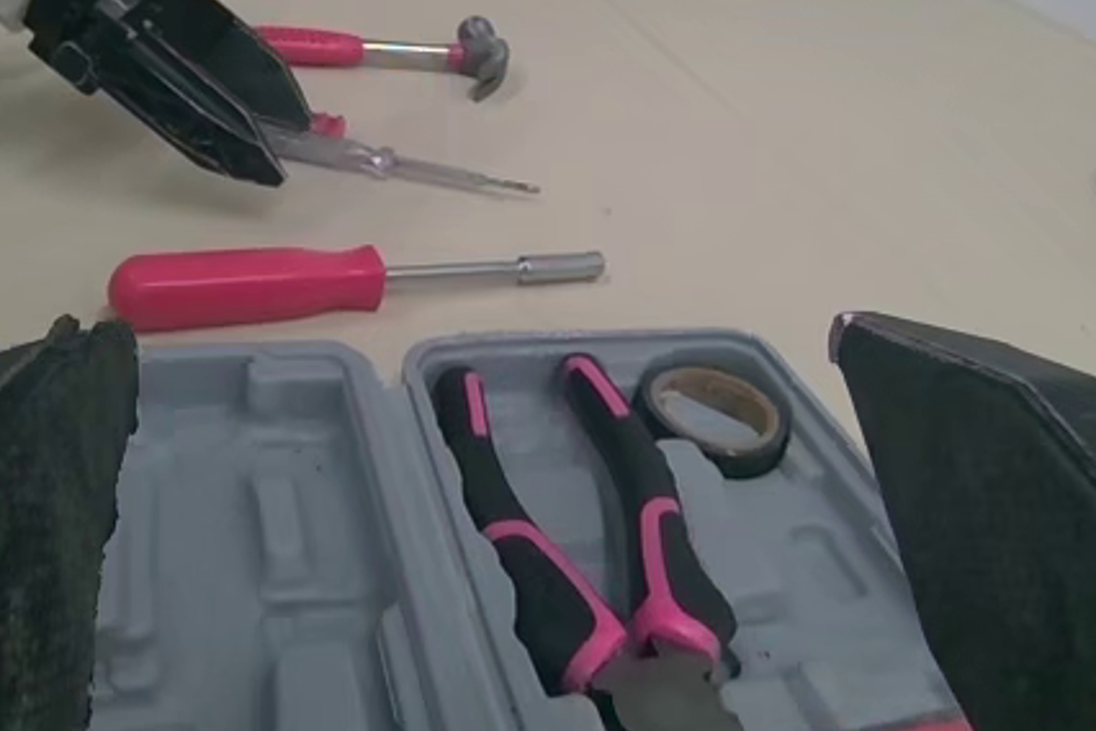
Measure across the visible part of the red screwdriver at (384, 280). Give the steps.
Real size ≈ 17.1 cm
Endpoints: (109, 294), (602, 270)
Size in pixels = sqrt((602 - 109)^2 + (294 - 270)^2) = 494 px
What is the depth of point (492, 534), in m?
0.239
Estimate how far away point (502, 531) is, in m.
0.239
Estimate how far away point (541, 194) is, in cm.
41.6
